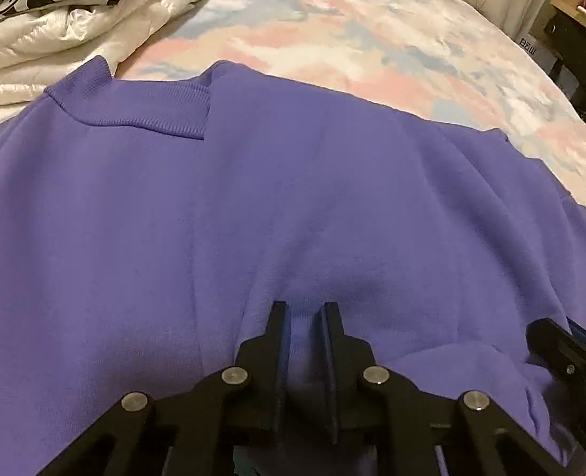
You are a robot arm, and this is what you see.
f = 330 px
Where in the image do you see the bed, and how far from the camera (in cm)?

x=365, y=21, 43.4 centimetres

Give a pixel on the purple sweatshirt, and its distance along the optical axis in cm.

x=151, y=234, 13.4 centimetres

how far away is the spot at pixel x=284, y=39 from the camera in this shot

~33.1 centimetres.

